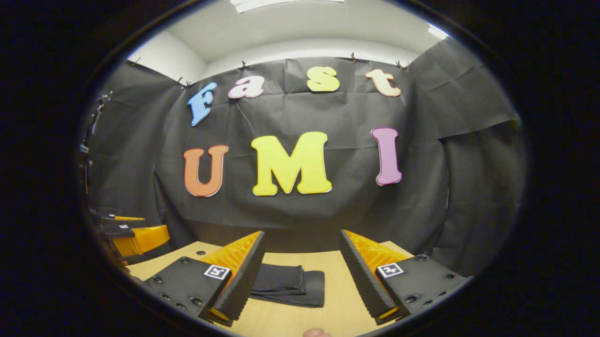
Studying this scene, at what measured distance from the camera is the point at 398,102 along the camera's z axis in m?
0.647

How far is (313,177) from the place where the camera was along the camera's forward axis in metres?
0.705

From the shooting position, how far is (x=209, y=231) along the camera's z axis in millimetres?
728

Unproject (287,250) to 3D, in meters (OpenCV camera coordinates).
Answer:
(-0.041, 0.400, 0.741)

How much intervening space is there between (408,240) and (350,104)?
0.944 m

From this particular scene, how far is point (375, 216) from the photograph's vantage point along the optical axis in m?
0.678

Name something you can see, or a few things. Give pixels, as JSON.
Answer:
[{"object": "jeans", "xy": [293, 285]}, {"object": "table", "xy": [338, 304]}]

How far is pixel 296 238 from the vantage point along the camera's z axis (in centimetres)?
73.0

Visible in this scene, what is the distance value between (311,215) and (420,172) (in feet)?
2.192

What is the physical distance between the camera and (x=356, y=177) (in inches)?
26.70

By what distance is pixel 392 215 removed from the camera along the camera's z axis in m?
0.668

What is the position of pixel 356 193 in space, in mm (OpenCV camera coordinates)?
(287, 54, 674)

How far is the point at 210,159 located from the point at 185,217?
16.02 inches

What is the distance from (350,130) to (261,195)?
573 mm

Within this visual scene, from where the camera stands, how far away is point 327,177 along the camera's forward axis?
27.78 inches
